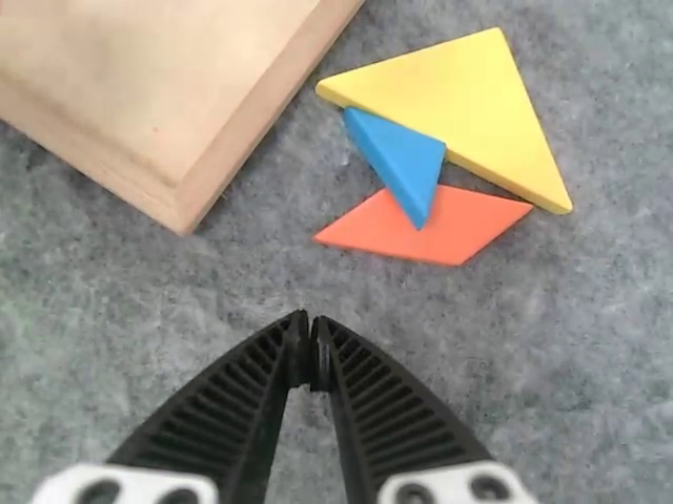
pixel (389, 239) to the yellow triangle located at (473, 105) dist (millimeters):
53
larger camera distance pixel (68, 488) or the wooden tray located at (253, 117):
wooden tray located at (253, 117)
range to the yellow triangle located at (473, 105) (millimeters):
158
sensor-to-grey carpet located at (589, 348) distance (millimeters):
165
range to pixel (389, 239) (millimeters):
151
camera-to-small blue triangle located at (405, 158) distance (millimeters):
146
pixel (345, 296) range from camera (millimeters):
153
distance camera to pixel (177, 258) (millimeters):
145
